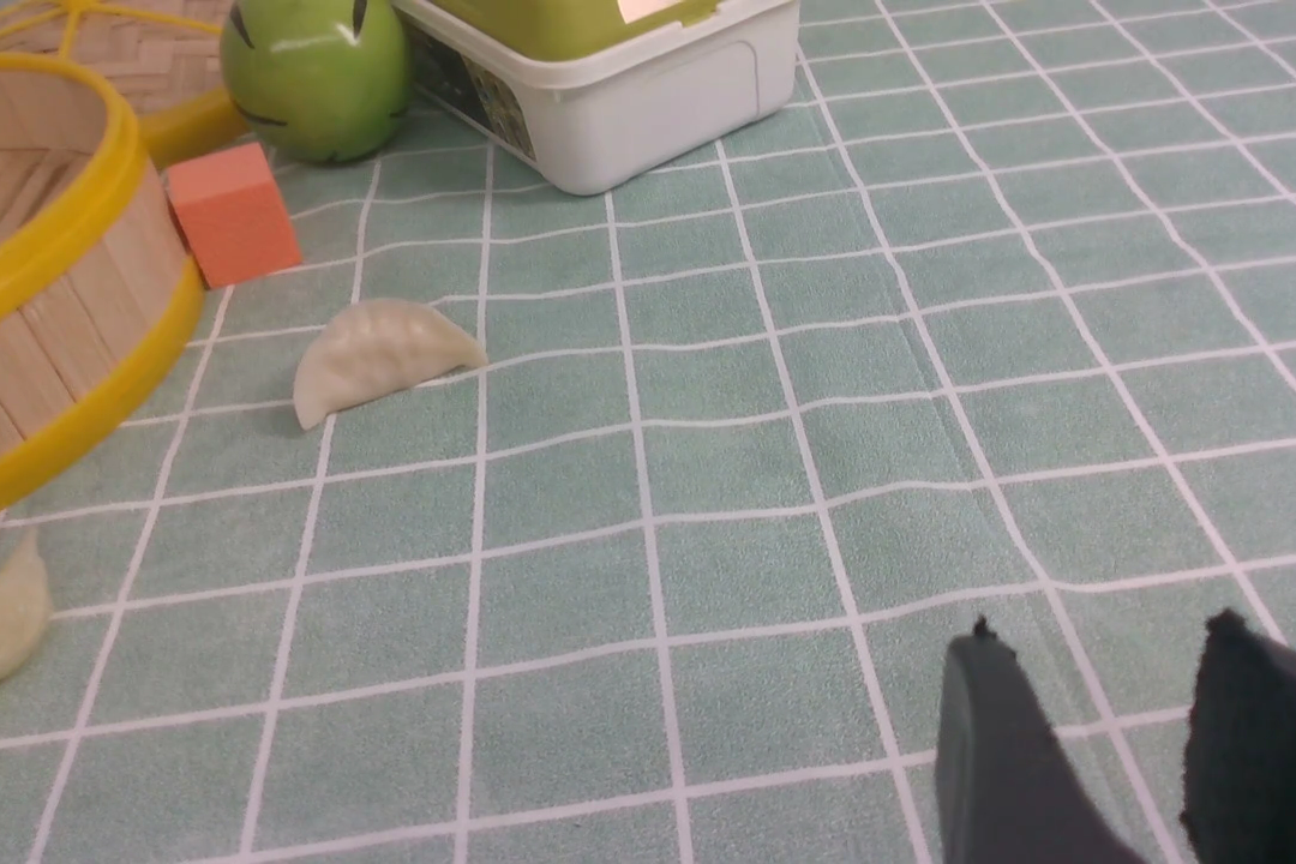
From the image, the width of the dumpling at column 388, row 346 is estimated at 3.0 centimeters.
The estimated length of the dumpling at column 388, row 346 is 5.1 centimeters.
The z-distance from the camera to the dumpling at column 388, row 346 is 34.3 centimeters.
